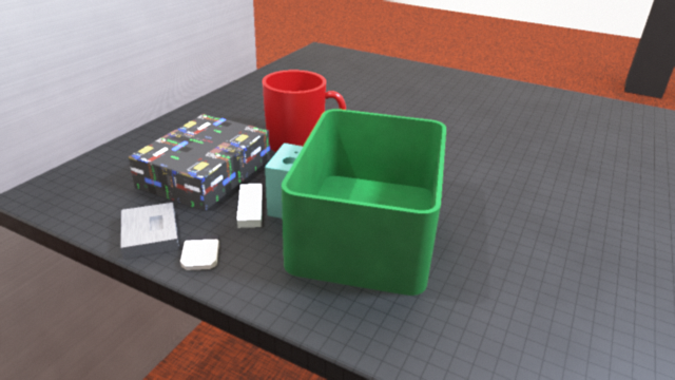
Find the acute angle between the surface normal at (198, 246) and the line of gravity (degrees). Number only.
3
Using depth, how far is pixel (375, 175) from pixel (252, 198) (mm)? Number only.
169
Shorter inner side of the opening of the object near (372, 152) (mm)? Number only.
144
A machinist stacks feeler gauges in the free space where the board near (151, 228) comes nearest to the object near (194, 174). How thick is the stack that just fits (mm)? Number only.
21
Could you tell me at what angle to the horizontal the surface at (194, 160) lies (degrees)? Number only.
0
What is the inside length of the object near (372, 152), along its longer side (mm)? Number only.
199
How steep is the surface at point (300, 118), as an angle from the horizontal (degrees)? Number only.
88
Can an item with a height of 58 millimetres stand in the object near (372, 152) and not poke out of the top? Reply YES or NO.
YES.
